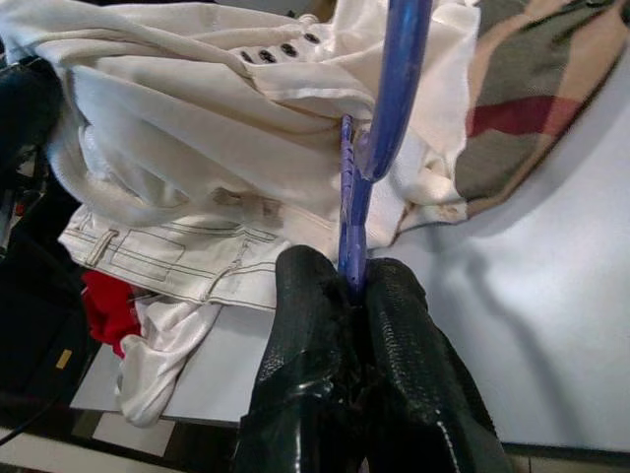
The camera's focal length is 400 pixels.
The purple bar near (394, 89) lies at roughly 6 cm from the camera.
Comparing the spot at (508, 262) and the spot at (252, 298), the smaller distance from the camera belongs to the spot at (508, 262).
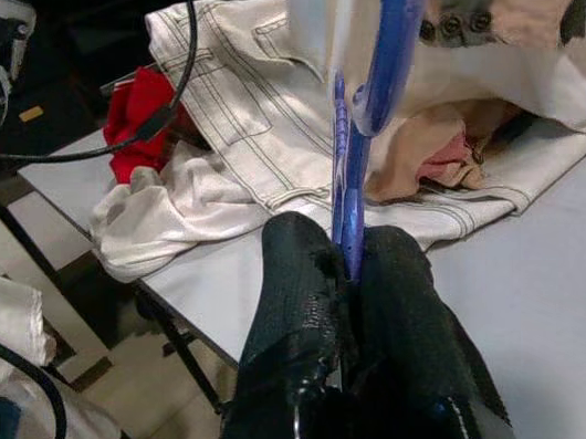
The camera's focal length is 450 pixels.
The spot at (161, 218) lies at roughly 38 cm from the camera.
Comparing the spot at (248, 185) and the spot at (305, 225), the smaller distance from the camera belongs to the spot at (305, 225).
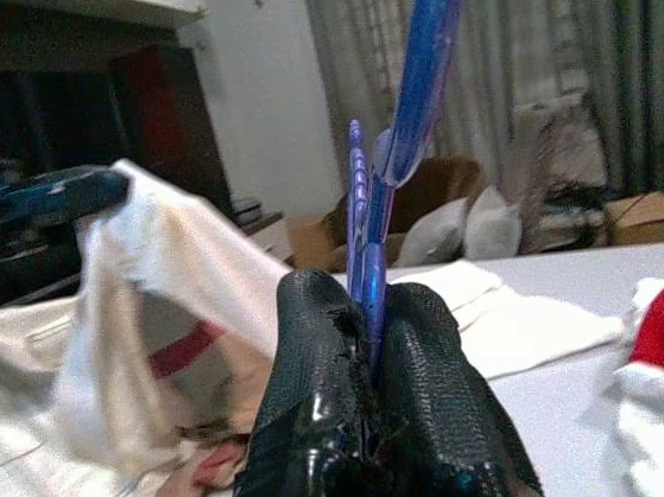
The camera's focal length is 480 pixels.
The spot at (39, 429) lies at roughly 42 cm from the camera.
Comparing the spot at (44, 471) and the spot at (286, 339), the smaller distance from the camera belongs to the spot at (286, 339).
